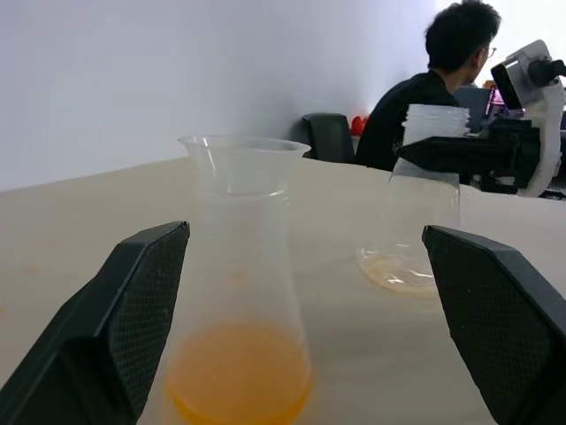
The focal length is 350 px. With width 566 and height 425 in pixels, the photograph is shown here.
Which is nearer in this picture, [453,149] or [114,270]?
[114,270]

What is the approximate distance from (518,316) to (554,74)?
0.231m

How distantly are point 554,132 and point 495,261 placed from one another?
0.692 feet

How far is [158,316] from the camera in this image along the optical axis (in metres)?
0.077

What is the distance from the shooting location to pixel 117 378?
6.1 cm

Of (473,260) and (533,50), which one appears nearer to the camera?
(473,260)

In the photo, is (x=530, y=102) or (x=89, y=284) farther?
(x=530, y=102)

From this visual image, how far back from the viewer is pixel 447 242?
0.297 feet

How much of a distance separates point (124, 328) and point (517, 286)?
7.3 cm

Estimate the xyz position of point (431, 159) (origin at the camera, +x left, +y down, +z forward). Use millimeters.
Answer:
(-111, -40, 261)

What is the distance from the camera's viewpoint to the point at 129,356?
6.4cm

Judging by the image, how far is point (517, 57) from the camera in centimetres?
22.8

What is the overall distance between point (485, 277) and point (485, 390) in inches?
0.93

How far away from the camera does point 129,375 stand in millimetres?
64

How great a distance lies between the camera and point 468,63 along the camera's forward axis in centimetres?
98.2

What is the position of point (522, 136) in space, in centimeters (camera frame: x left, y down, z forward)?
(-16.1, -5.2, 23.2)

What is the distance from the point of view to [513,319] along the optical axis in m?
0.064

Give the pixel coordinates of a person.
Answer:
[424,98]
